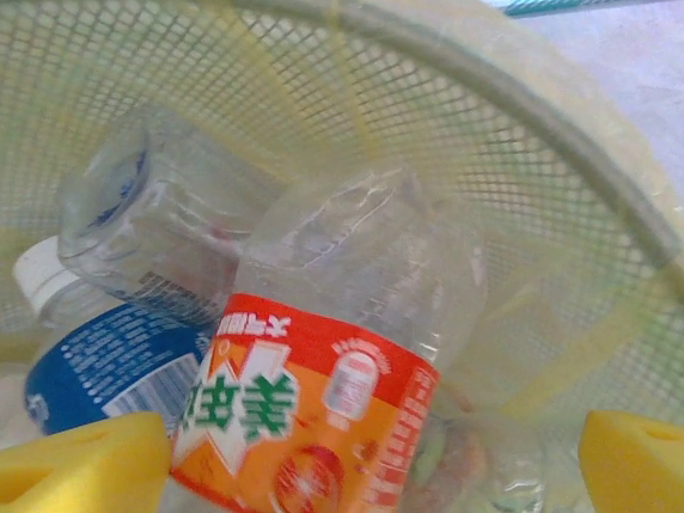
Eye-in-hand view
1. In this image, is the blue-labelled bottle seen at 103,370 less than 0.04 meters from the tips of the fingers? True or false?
false
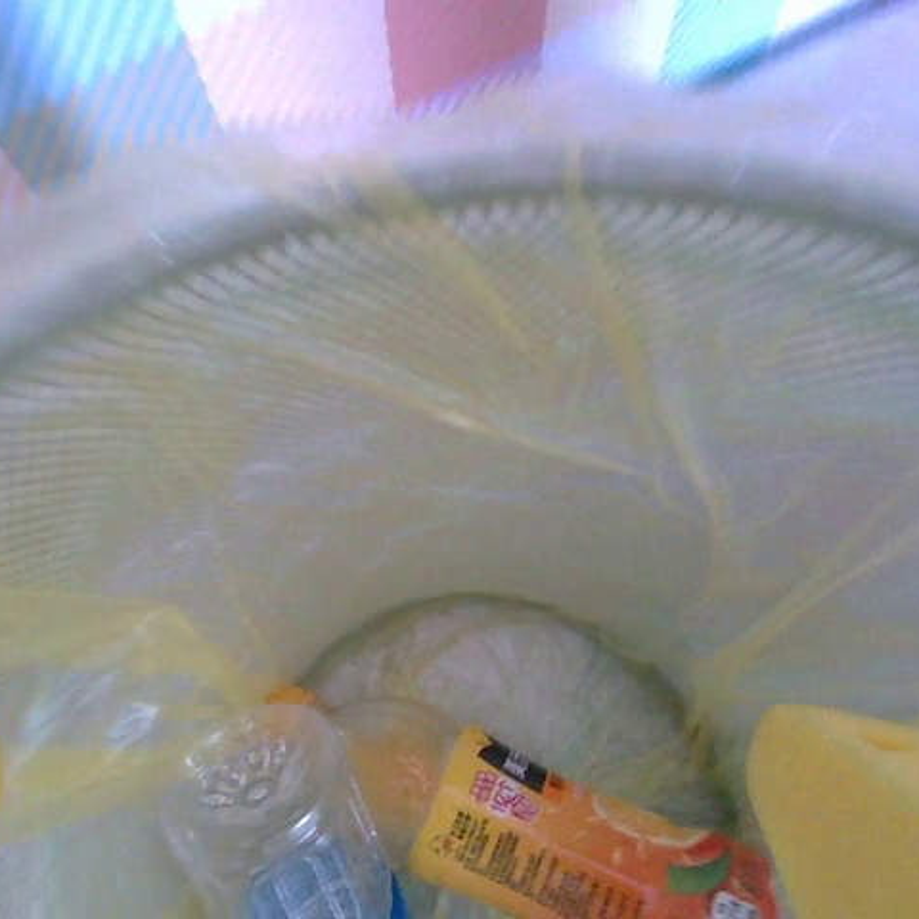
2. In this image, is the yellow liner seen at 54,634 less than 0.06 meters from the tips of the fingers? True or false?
false
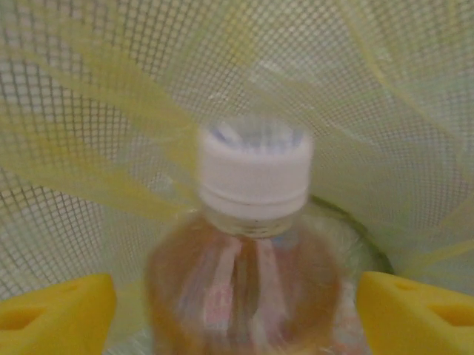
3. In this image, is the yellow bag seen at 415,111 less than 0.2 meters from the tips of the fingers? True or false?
true
